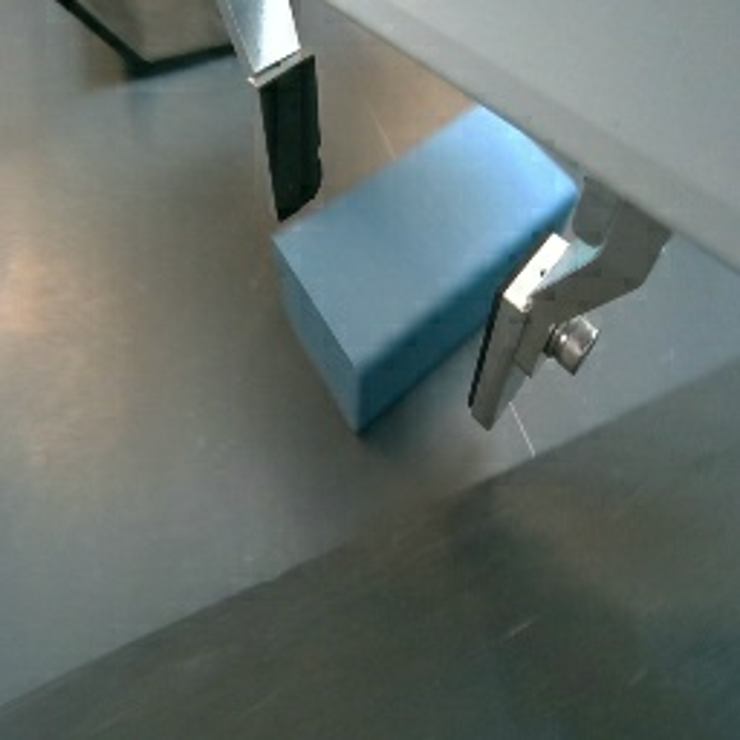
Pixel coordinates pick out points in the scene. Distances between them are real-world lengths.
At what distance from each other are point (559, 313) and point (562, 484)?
0.150ft

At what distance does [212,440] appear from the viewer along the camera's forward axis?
15.3 centimetres

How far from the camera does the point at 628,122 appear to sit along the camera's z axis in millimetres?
60

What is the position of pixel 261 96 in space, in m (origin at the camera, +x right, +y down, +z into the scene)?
(-0.032, -0.066, 0.145)

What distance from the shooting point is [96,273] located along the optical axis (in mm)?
179

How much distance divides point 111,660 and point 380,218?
125mm

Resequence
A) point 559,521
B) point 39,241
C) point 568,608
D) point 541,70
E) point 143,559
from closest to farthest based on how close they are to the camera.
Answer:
point 541,70 → point 568,608 → point 559,521 → point 143,559 → point 39,241

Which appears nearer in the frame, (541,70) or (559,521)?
(541,70)

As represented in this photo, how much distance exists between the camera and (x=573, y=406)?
0.162m

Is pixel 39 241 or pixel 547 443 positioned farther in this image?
pixel 39 241

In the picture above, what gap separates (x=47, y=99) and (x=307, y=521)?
209mm

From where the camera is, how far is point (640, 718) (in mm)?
68

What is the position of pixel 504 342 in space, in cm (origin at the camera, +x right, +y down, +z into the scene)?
(3.6, -0.5, 11.4)

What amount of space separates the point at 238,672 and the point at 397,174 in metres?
0.126

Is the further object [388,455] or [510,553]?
[388,455]

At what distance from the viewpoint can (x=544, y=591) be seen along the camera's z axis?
0.095 m

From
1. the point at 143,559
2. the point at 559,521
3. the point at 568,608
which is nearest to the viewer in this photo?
the point at 568,608

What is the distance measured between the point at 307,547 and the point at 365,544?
21 millimetres

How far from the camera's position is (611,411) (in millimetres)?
162

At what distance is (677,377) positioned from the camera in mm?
169

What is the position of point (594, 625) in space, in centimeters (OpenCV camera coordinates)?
(4.4, 3.6, 8.5)

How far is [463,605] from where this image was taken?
0.098 metres
